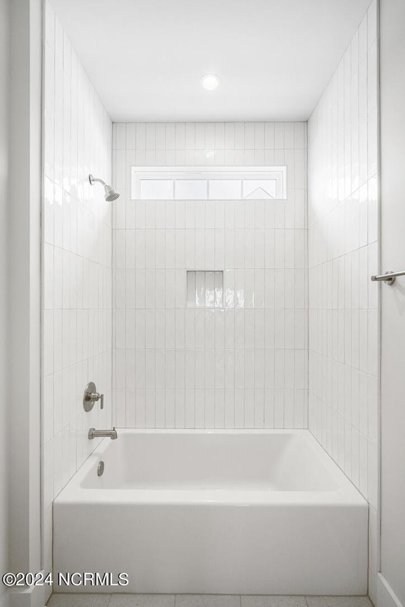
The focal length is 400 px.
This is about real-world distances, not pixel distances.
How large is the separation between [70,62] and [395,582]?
2659mm

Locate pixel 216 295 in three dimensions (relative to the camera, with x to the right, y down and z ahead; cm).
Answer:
(10, -5, 274)

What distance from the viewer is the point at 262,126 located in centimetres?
274

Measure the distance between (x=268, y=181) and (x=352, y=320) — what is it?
1.36 m

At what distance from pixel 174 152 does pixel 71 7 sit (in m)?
1.13

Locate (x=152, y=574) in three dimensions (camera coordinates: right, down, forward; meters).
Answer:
(-0.22, 1.18, 1.73)

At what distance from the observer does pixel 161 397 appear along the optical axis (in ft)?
8.98

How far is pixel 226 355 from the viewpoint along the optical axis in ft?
8.94

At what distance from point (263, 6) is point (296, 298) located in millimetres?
1659

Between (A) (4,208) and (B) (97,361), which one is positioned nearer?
(A) (4,208)

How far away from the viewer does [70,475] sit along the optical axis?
194 centimetres

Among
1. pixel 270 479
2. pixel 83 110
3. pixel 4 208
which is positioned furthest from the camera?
pixel 270 479

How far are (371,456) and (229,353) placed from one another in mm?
1217

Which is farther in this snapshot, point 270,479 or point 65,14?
point 270,479

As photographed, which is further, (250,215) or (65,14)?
(250,215)

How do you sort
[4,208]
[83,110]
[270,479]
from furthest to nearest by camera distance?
1. [270,479]
2. [83,110]
3. [4,208]

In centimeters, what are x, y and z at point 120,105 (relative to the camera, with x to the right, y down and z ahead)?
(-52, -126, 253)

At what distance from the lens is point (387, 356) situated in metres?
1.54

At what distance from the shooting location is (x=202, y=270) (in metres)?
2.73

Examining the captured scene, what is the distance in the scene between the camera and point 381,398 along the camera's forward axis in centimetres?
159

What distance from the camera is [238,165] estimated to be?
2.74 m

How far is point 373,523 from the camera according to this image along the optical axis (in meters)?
1.66

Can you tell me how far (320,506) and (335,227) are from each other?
1374mm
